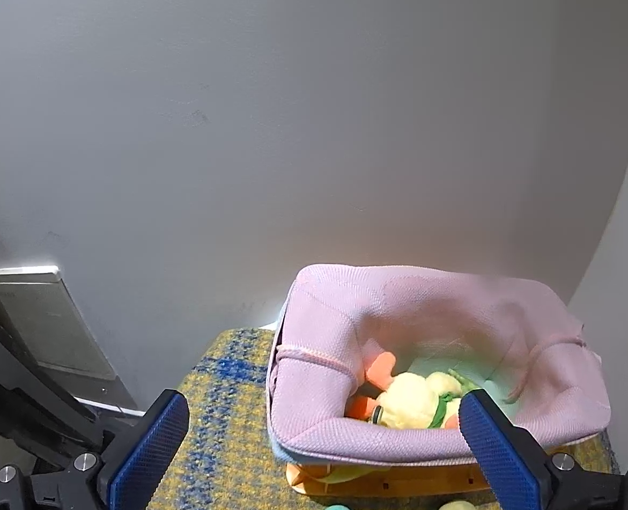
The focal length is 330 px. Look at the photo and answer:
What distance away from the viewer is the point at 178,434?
0.303ft

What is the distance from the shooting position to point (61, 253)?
0.45 meters

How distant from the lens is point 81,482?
0.161 ft

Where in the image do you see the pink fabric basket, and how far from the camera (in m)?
(381, 445), 0.180 m

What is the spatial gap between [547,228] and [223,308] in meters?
0.50

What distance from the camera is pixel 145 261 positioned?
45.5cm

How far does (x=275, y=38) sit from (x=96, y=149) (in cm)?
26.7

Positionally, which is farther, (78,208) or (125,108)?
(78,208)

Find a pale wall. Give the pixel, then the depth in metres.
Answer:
[274, 123], 0.345 metres

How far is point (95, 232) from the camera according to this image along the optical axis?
429 mm

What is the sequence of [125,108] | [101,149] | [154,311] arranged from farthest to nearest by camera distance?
[154,311]
[101,149]
[125,108]

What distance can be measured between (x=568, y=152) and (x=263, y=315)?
502 mm

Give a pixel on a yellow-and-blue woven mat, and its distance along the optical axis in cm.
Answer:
[231,499], 25.7 cm

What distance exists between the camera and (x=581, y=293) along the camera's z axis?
426mm

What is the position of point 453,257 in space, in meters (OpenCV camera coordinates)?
(0.191, 0.000, 0.426)

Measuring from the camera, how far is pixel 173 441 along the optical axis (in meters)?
0.09

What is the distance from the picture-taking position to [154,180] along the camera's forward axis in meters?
0.38

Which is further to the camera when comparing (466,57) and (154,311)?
(154,311)

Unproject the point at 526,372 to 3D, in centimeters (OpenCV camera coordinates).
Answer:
(22.5, 11.7, 27.9)

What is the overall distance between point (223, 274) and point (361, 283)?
224mm
